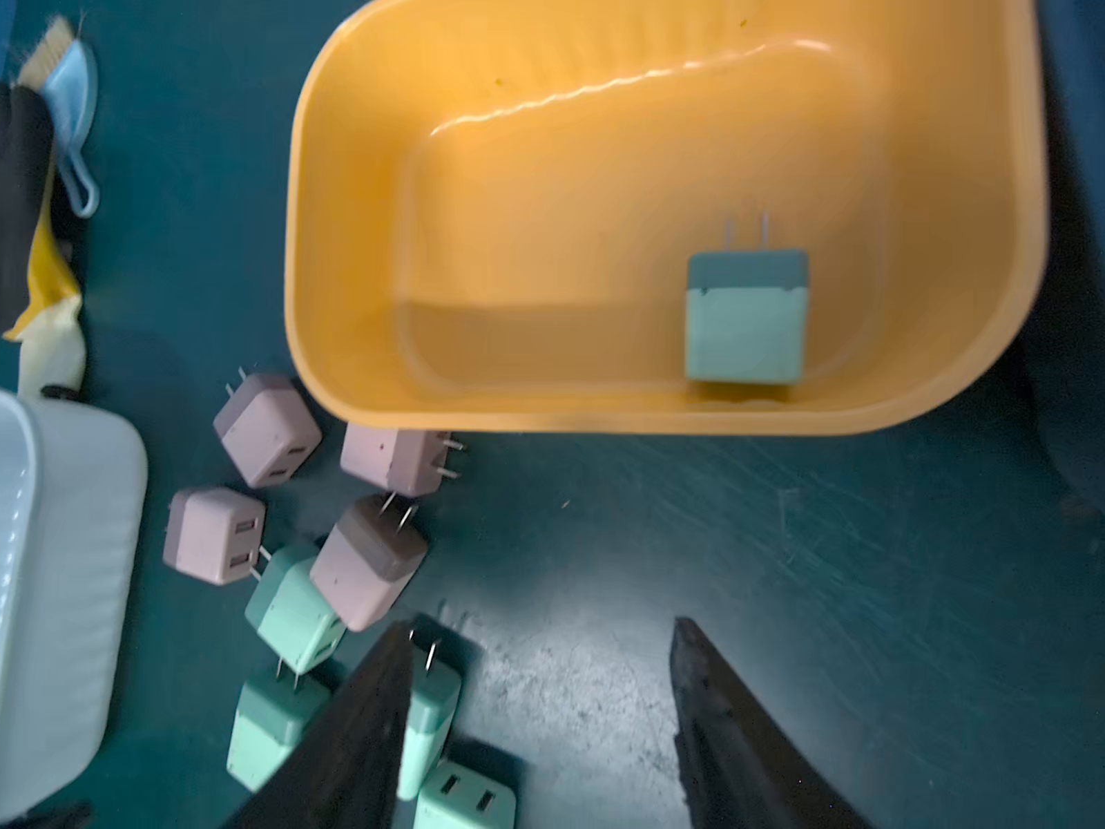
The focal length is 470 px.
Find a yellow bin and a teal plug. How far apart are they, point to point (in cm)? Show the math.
Yellow bin: at (528, 148), depth ≈ 22.9 cm
Teal plug: at (464, 801), depth ≈ 20.3 cm
Offset across the image ≈ 28.0 cm
Depth offset = 22.9 - 20.3 = 2.6 cm
Total distance = sqrt(offset across the image^2 + depth offset^2) = sqrt(28.0^2 + 2.6^2) = 28.1 cm
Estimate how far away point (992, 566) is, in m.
0.162
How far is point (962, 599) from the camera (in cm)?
16.4
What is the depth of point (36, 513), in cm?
24.9
